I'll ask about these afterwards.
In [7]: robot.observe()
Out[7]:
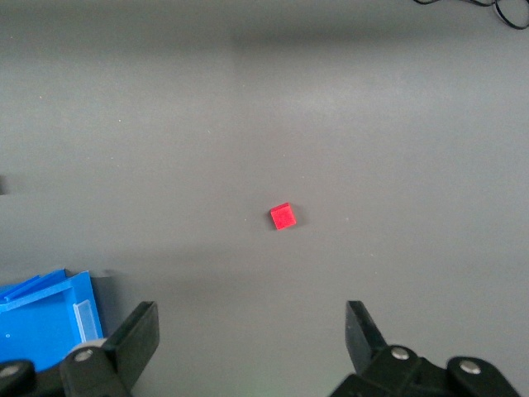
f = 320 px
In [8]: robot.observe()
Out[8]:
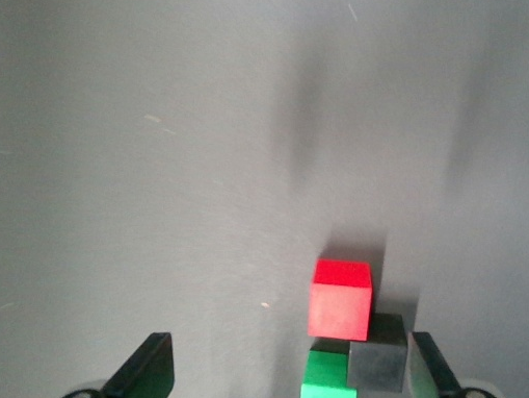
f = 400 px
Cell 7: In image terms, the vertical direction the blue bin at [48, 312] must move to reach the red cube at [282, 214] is up.
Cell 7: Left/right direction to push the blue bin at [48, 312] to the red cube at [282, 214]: right.
